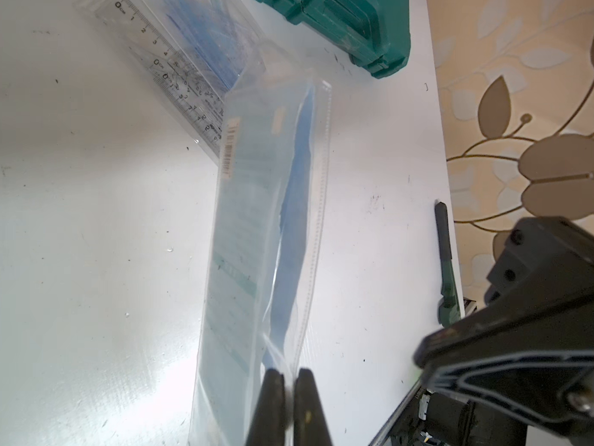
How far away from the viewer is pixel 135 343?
211mm

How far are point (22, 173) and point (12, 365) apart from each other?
4.27 inches

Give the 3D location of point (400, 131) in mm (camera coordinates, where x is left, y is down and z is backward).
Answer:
(-173, -145, -487)

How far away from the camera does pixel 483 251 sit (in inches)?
26.72

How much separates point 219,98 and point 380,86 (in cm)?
28.8

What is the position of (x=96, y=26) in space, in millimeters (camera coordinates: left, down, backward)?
(144, -132, -200)

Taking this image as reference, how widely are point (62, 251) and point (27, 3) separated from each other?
14.9cm

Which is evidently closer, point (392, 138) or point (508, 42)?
point (392, 138)

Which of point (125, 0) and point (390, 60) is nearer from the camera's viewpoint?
point (125, 0)

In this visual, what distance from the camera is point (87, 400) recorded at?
0.624ft

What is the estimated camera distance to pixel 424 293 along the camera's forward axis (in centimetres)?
52.3

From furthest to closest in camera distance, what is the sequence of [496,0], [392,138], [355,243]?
[496,0]
[392,138]
[355,243]

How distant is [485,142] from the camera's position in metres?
0.63

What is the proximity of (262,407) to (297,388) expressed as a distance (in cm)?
1.2

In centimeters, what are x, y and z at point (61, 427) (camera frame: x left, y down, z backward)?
(15.2, 12.3, -18.0)

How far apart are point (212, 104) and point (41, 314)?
0.634 feet

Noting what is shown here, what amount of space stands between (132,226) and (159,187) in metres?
0.04

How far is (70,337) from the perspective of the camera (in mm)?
185

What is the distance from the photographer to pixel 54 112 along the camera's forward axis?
18.3 centimetres

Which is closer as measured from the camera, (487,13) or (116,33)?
(116,33)

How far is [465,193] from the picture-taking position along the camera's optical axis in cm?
67.7

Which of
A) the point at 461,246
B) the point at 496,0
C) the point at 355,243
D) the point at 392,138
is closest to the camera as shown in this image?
the point at 355,243

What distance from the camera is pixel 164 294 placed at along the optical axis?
0.23m
